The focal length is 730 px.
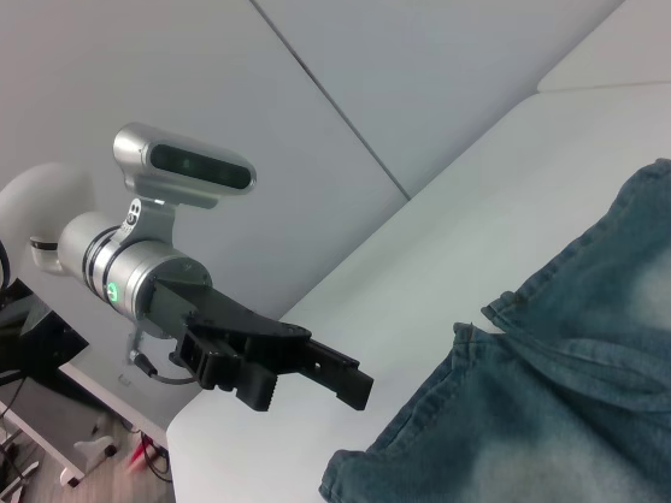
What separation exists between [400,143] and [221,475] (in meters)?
0.446

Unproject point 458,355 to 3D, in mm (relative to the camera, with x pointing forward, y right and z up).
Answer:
(511, 86, -73)

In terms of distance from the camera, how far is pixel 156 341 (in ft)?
2.760

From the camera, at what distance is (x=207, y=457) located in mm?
696

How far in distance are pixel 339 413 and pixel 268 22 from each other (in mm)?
449

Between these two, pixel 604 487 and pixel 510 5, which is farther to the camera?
pixel 510 5

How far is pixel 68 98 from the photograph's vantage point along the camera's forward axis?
2.487 feet

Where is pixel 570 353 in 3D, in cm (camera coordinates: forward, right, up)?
(44.3, 14.1, -6.1)

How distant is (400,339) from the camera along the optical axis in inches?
24.58

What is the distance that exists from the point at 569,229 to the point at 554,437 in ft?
0.730

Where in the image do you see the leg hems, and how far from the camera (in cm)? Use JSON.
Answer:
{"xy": [421, 425], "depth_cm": 49.4}

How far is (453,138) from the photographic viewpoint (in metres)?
0.908

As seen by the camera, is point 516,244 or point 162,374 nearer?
point 516,244

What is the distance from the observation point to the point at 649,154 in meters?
0.588

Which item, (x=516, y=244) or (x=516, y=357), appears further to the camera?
(x=516, y=244)

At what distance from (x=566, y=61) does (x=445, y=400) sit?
560mm

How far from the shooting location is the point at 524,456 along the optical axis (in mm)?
412

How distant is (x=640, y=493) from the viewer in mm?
343
